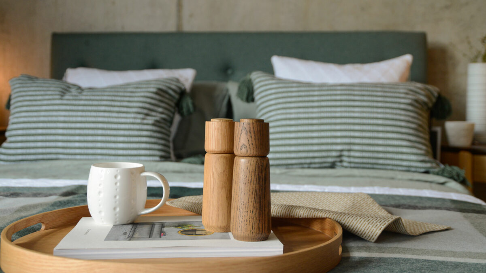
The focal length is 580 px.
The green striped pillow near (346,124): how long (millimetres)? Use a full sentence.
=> The maximum extent of the green striped pillow near (346,124) is roughly 490 millimetres.
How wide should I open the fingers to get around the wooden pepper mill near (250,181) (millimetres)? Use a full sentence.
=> The width across the wooden pepper mill near (250,181) works out to 50 millimetres.
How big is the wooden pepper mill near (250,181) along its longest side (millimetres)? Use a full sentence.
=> Along its longest axis, the wooden pepper mill near (250,181) measures 168 millimetres.
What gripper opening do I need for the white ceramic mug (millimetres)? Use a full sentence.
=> From the image, the width of the white ceramic mug is estimated at 94 millimetres.
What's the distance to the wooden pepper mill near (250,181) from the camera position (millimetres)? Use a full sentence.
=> The depth of the wooden pepper mill near (250,181) is 800 millimetres.
